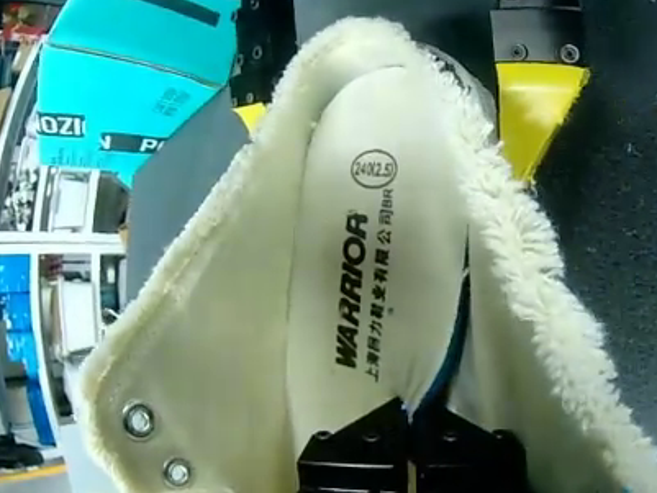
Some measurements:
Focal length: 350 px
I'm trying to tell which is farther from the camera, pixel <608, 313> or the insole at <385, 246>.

the insole at <385, 246>

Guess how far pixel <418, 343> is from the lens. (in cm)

approximately 10.0 cm

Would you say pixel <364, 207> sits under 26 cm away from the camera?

yes

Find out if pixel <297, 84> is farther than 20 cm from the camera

no

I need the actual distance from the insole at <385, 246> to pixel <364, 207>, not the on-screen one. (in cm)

approximately 1.5 cm

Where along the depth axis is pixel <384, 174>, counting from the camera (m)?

approximately 0.106 m

